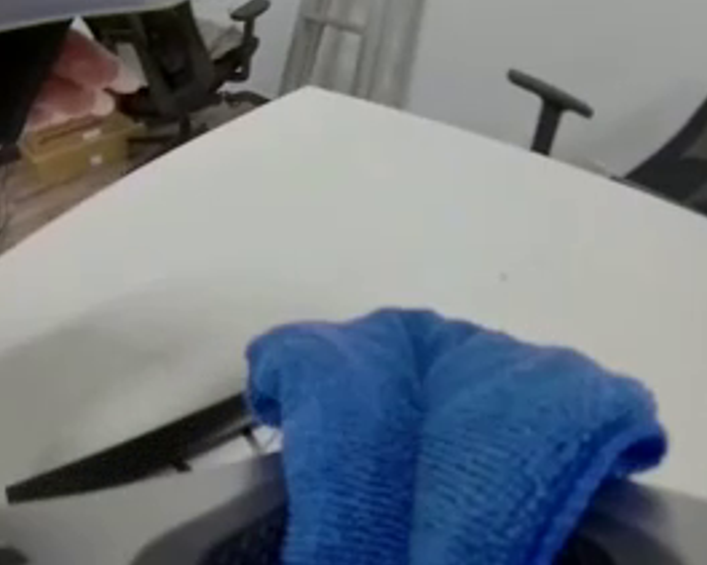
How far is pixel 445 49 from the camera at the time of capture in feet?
4.900

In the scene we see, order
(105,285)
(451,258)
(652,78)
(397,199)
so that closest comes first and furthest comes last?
(105,285)
(451,258)
(397,199)
(652,78)

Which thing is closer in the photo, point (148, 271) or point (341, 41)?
point (148, 271)

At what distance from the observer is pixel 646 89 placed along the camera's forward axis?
43.98 inches

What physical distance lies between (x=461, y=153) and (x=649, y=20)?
1.352m

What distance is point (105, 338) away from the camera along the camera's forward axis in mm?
196

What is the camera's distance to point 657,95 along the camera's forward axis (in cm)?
110.1

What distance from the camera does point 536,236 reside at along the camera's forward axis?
291mm

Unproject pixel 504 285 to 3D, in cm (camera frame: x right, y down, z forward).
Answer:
(9.9, 0.3, 25.1)

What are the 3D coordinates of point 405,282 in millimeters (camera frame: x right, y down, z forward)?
(32, 0, 246)

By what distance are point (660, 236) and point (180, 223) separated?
1.347 ft

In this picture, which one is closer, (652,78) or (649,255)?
(649,255)

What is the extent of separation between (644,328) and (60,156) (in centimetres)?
215.0

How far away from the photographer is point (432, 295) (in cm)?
23.9

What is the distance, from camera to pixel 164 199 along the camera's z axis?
0.922 feet

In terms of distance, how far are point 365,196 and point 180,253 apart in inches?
5.57

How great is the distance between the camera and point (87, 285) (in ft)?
0.717
